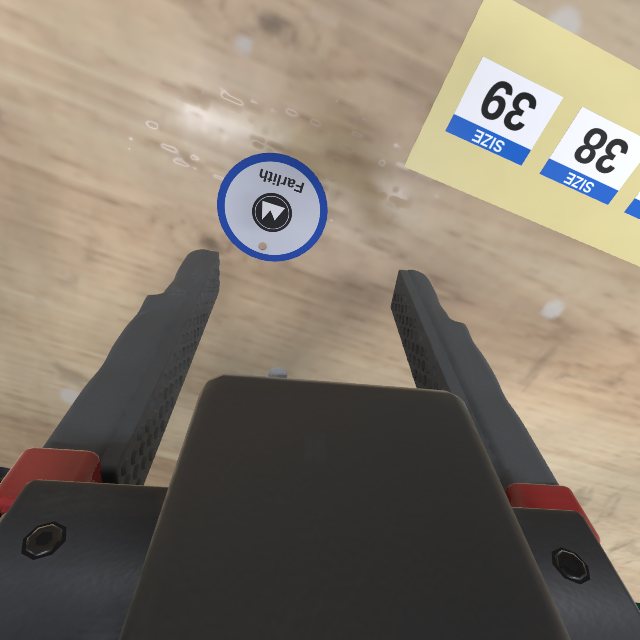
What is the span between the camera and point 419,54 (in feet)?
0.578

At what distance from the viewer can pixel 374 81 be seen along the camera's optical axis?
181mm

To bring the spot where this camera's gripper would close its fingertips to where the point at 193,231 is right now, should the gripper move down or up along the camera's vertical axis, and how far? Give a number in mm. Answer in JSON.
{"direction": "up", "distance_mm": 28}

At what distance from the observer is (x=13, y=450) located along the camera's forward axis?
0.290 meters

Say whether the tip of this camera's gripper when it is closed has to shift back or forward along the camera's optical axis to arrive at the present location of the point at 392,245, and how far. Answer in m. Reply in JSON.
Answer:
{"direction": "forward", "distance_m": 0.051}

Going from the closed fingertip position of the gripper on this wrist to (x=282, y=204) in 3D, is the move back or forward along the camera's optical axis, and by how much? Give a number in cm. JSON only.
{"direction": "forward", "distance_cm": 3.8}

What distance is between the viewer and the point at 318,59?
0.176 m

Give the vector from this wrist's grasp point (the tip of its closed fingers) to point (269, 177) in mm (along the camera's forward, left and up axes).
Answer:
(32, 19, 50)

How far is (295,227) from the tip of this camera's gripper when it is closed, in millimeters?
54

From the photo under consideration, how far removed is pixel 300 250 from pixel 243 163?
49mm

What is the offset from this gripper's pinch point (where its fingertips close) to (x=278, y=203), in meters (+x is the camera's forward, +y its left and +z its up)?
(0.038, 0.015, 0.040)

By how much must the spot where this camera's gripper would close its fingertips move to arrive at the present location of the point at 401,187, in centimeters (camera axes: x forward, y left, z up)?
(3.6, -4.3, 4.7)

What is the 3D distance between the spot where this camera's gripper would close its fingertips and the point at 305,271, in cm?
5.9

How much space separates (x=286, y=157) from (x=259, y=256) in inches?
1.97

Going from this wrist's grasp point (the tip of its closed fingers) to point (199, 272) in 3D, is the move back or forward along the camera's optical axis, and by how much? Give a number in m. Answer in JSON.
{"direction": "back", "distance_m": 0.024}

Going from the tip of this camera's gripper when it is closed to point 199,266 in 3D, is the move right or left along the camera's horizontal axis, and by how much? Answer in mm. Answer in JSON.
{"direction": "left", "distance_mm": 36}

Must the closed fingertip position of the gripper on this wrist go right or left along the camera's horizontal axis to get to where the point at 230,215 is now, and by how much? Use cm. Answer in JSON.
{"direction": "left", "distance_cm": 3.8}

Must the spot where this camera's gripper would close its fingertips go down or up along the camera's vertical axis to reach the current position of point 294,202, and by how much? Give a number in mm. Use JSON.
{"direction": "up", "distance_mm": 40}

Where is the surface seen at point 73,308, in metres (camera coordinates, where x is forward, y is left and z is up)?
(0.234, 0.132, 0.006)

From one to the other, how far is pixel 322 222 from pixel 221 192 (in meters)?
0.049
